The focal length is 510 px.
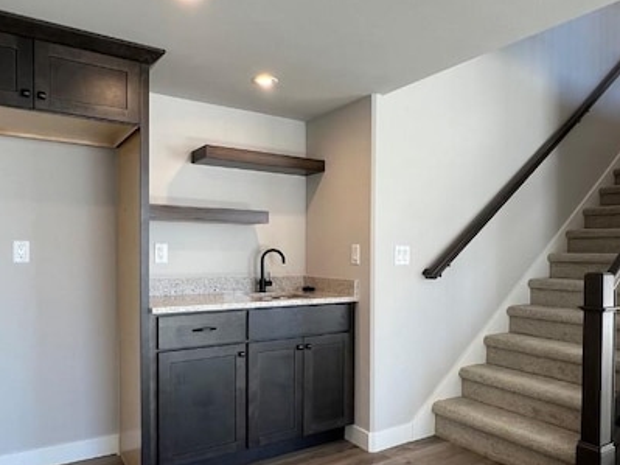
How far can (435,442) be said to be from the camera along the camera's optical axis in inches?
122

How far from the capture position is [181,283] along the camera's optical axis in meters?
3.16

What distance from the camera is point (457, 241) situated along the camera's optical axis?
10.8 feet

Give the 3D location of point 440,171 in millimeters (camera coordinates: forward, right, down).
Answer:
(3286, 857, -388)

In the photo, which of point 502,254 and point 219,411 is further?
point 502,254

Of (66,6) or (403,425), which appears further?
(403,425)

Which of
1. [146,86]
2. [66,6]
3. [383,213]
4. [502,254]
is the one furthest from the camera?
[502,254]

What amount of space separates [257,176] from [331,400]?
153 centimetres

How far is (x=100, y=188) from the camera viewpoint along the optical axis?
119 inches

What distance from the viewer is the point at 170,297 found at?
10.1ft

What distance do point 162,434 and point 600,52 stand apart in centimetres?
453

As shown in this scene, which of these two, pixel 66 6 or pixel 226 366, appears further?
pixel 226 366

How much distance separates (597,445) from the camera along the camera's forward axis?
6.99 ft

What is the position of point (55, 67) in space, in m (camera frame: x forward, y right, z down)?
(2.35, -1.10, -0.71)

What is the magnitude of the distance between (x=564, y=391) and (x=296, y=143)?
2342 mm

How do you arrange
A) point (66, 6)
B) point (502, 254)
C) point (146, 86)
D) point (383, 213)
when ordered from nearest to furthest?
point (66, 6) < point (146, 86) < point (383, 213) < point (502, 254)

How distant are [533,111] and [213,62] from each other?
2454mm

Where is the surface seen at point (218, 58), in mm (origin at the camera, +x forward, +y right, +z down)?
(2573, -438, -838)

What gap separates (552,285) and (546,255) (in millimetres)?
389

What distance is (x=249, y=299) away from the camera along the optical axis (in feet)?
9.98

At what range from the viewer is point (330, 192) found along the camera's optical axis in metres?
3.37

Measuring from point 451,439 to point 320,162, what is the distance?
1.97 meters

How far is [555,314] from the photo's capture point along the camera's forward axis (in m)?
3.27
